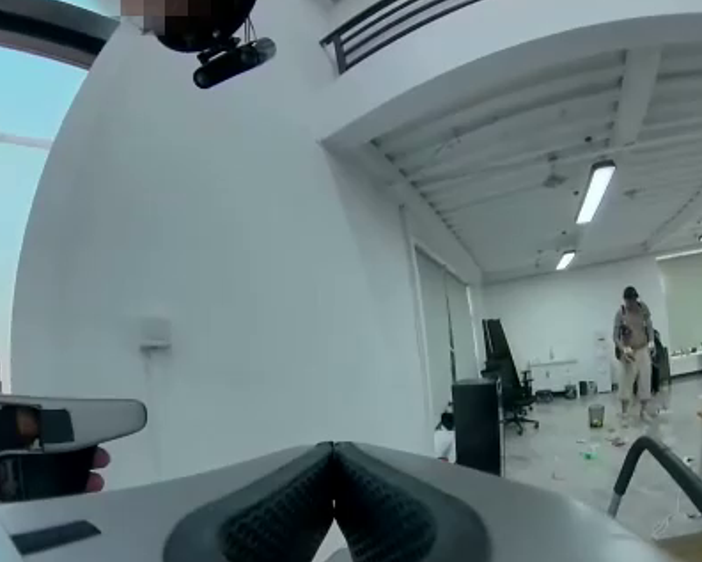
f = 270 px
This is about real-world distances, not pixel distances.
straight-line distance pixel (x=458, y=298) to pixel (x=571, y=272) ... 275.9 centimeters.
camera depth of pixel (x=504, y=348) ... 466.5 centimeters.
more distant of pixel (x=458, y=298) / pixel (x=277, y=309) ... Pixel (x=458, y=298).
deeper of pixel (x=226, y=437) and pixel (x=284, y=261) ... Pixel (x=284, y=261).
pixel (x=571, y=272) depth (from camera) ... 467.8 centimeters.
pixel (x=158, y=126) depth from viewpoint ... 72.2 centimeters.
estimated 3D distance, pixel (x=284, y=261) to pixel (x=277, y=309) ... 21.1 centimeters.
